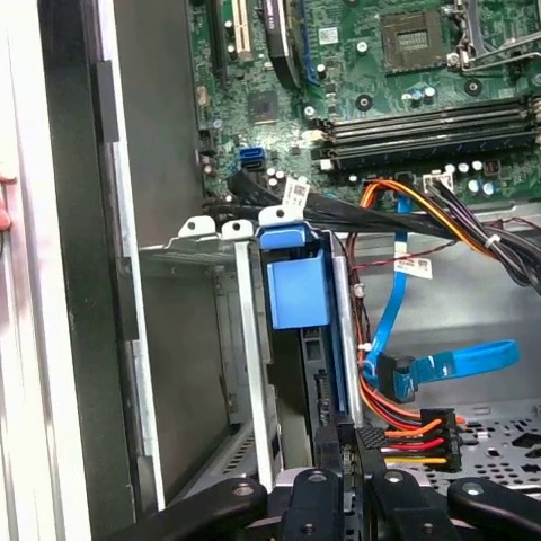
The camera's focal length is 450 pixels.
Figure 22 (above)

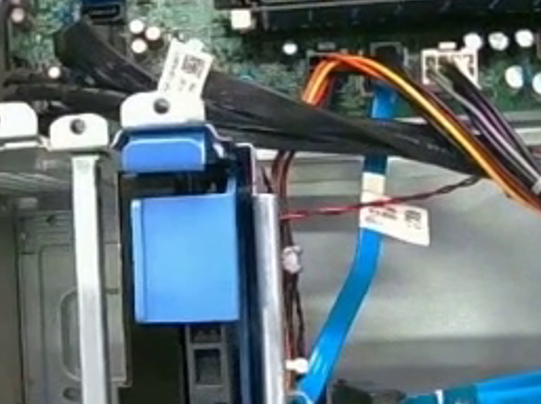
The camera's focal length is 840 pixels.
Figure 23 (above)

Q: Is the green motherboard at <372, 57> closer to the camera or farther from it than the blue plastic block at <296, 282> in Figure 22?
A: farther
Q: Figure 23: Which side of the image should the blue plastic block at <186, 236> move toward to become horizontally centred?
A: right
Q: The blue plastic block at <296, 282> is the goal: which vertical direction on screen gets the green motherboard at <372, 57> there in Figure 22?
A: down
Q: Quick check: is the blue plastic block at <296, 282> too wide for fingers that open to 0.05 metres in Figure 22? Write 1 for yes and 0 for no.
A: 0
